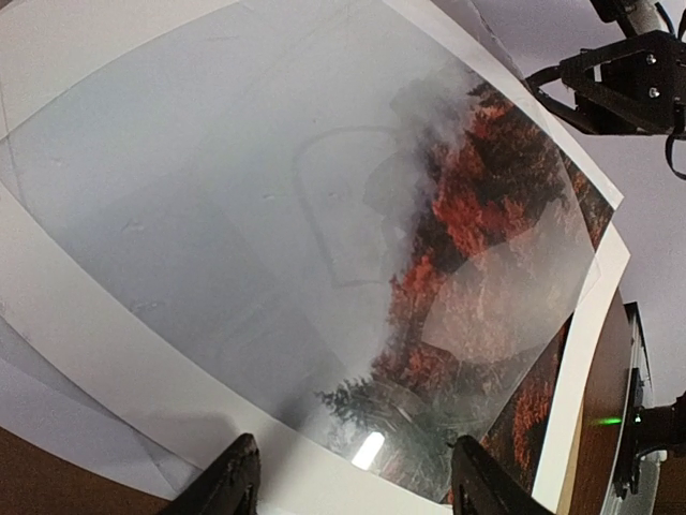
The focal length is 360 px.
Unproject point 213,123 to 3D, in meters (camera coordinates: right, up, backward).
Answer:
(-0.047, 0.050, -0.111)

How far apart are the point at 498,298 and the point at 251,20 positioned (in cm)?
19.2

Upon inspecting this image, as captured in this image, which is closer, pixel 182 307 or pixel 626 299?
pixel 182 307

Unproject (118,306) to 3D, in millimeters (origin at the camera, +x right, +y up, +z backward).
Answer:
(-63, -10, -83)

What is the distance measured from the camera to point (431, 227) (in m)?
0.169

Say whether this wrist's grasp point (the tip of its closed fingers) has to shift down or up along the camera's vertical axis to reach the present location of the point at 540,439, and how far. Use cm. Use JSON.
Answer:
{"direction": "down", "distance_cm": 6.2}

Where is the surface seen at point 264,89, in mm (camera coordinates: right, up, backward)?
(-34, 70, -127)

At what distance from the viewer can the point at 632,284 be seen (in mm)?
471

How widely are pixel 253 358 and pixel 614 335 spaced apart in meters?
0.461

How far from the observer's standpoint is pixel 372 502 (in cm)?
11.6

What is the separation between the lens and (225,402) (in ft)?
0.313

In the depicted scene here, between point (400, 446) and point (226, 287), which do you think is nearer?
point (226, 287)

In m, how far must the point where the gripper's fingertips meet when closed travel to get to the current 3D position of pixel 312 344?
0.040

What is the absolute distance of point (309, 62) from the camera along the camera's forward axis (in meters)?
0.145

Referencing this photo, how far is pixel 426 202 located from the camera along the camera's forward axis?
0.172 m

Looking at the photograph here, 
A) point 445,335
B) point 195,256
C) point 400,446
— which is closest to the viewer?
point 195,256

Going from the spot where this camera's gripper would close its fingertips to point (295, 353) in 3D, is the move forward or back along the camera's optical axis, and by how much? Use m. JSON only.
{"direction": "forward", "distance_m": 0.020}

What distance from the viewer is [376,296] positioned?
140mm

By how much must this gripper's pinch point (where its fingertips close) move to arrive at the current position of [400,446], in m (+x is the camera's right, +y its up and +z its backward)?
(0.018, -0.018, -0.037)

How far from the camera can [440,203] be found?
179mm

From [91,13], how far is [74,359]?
122 mm

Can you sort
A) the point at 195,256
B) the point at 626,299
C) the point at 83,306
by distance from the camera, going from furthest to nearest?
the point at 626,299 > the point at 195,256 > the point at 83,306

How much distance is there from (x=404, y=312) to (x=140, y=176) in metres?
0.110

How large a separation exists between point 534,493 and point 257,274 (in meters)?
0.223

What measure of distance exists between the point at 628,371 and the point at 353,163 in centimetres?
52.6

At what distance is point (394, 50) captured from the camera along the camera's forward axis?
7.49 inches

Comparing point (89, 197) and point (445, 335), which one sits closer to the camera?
point (89, 197)
